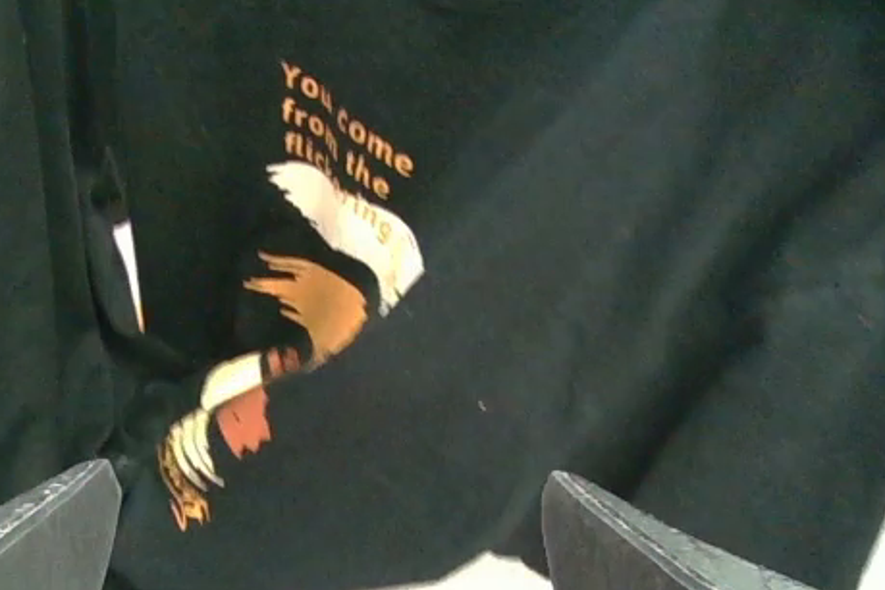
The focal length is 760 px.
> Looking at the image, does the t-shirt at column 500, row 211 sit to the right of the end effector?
yes
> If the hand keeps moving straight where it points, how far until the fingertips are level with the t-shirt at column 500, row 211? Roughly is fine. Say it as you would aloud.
fifteen centimetres
